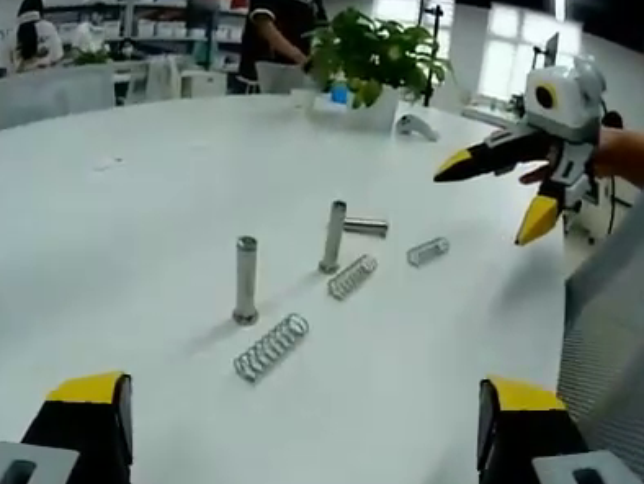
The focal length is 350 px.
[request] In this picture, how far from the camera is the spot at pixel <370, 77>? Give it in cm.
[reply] about 78.0 centimeters
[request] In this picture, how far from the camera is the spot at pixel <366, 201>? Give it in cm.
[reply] about 42.4 centimeters
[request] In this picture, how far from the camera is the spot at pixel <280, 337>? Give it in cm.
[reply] about 20.1 centimeters
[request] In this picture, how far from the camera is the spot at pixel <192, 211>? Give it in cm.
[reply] about 34.0 centimeters
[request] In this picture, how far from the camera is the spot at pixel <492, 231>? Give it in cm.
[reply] about 39.6 centimeters
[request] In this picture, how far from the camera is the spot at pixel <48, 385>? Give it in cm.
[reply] about 13.4 centimeters
